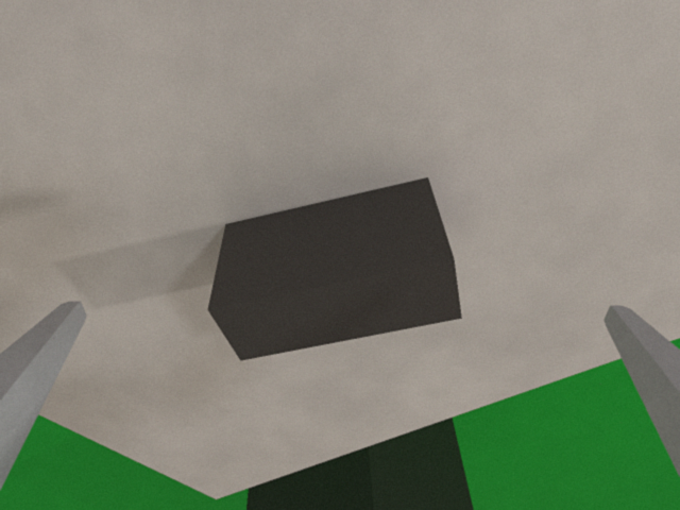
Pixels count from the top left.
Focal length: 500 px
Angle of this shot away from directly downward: 42 degrees
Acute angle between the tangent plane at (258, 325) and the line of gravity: 90 degrees
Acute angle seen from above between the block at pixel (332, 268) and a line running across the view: 14 degrees
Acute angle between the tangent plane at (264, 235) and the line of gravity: 0 degrees
